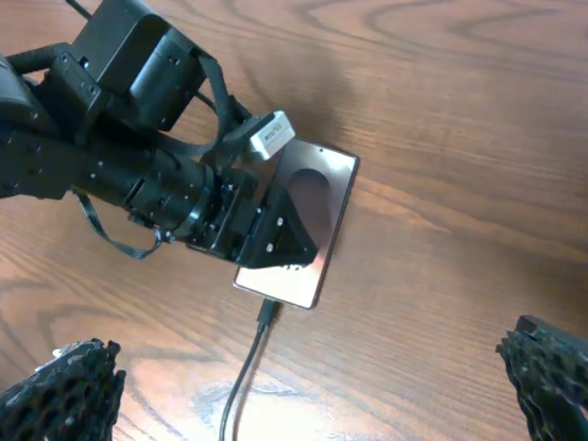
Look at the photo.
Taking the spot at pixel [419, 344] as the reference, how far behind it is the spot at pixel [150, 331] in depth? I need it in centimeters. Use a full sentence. Taking the spot at pixel [419, 344] as the reference, the spot at pixel [150, 331] is farther away by 5.6 cm.
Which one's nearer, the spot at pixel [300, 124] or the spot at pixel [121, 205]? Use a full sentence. Comparing the spot at pixel [300, 124] and the spot at pixel [121, 205], the smaller distance from the camera belongs to the spot at pixel [121, 205].
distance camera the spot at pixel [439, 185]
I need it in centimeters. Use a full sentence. The distance from the camera to the spot at pixel [439, 185] is 39.1 cm.
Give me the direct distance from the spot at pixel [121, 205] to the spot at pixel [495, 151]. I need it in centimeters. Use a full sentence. Between the spot at pixel [121, 205] and the spot at pixel [495, 151], the distance is 34.5 cm.
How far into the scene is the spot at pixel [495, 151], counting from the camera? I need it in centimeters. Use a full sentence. In camera coordinates, the spot at pixel [495, 151] has a depth of 39.2 cm.
